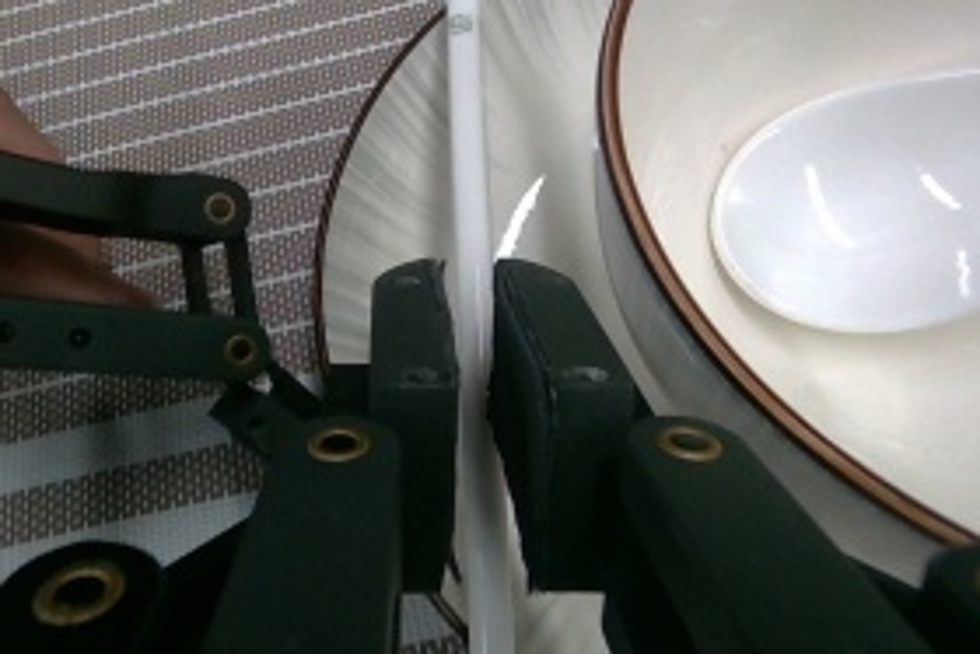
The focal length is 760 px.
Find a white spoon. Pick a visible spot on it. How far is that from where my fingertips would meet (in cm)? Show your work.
Where the fingertips would meet: pixel (464, 324), depth ≈ 11.2 cm
White spoon: pixel (929, 187), depth ≈ 12.2 cm
Ahead = object depth - fingertip depth = 12.2 - 11.2 = 1.0 cm
Right of the fingertips ≈ 7.6 cm
Down from the fingertips ≈ -2.1 cm
Distance = sqrt(ahead^2 + right^2 + down^2) = sqrt(1.0^2 + 7.6^2 + (-2.1)^2) = 7.9 cm
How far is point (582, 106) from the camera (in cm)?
17.3
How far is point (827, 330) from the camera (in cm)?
12.6
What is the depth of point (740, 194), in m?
0.134
